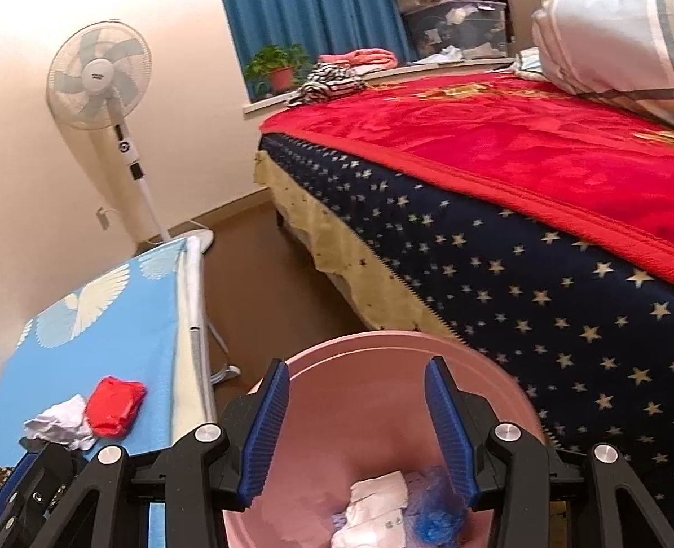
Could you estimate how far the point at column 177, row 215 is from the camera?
154.5 centimetres from the camera.
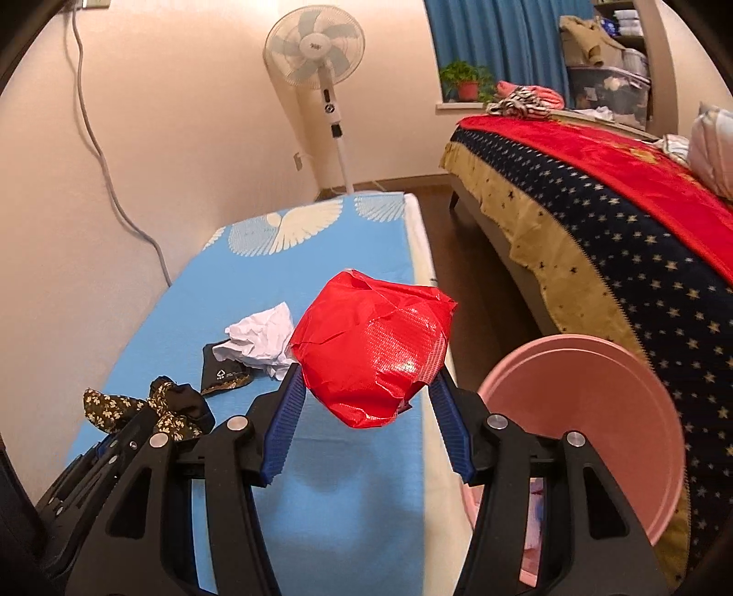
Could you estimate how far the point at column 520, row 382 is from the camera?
24.9 centimetres from the camera.
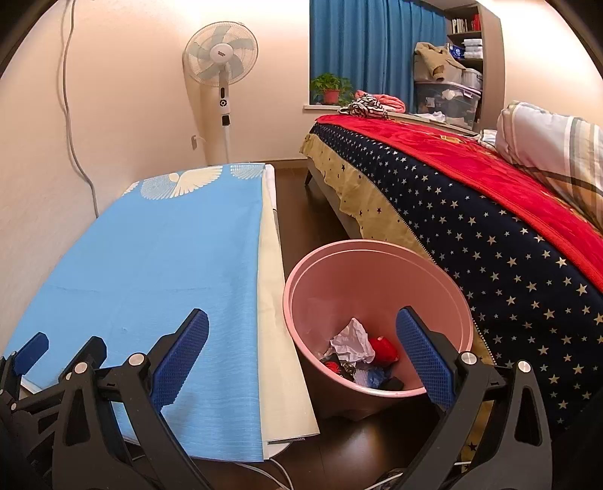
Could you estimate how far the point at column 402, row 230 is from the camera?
40.7 centimetres from the camera.
